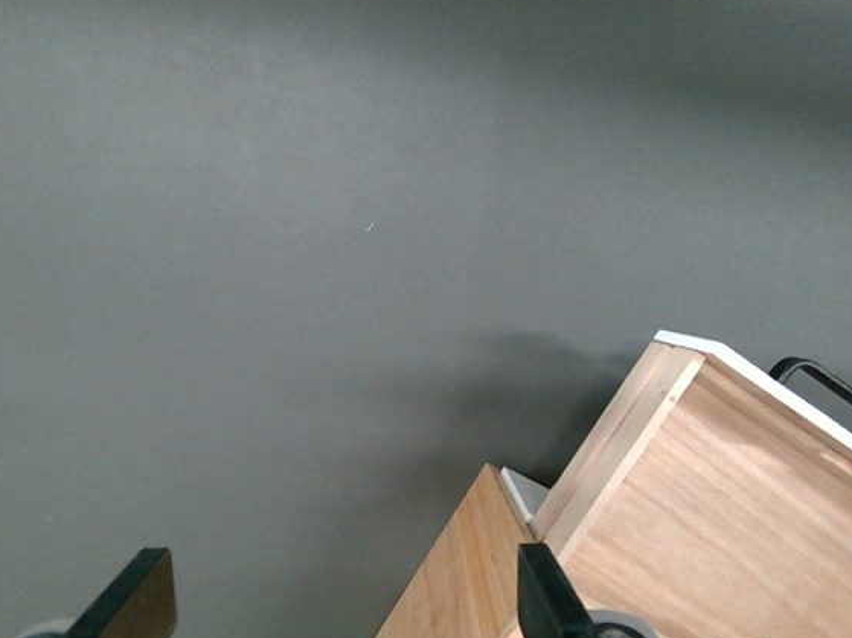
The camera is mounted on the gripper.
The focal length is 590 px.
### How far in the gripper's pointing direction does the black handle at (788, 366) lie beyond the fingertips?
roughly 26.3 centimetres

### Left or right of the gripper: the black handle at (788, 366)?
right

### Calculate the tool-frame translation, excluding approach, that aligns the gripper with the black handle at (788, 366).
30.1 centimetres right, then 3.6 centimetres up

